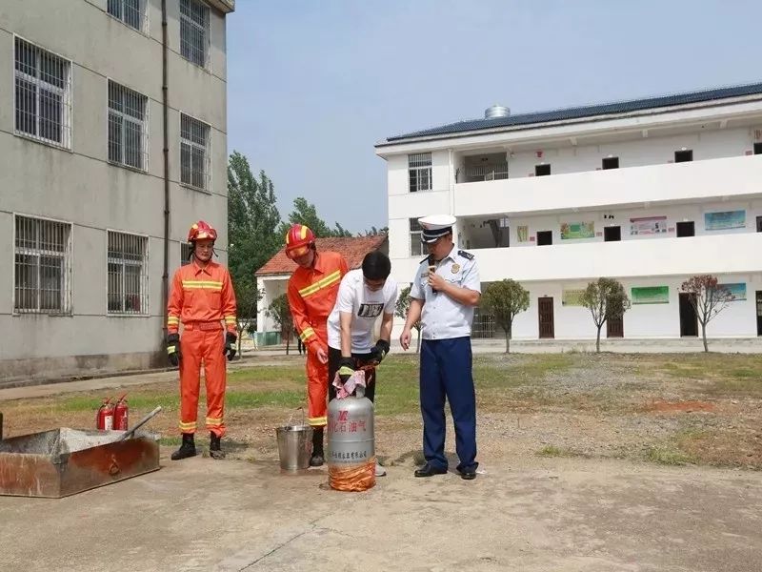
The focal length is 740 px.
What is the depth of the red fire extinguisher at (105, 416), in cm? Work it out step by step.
Opposite edges: (105, 399), (105, 430)
True size ≈ 28.1 cm
Size in pixels = 430 - 399 = 31 px
Distance from the camera = focal length · true size / size in pixels = 740 · 28.1 / 31 = 670.8 cm
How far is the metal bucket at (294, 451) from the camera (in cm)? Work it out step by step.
Opposite edges: (294, 424), (294, 473)
True size ≈ 37.5 cm
Size in pixels = 473 - 424 = 49 px
Distance from the camera = focal length · true size / size in pixels = 740 · 37.5 / 49 = 566.3 cm
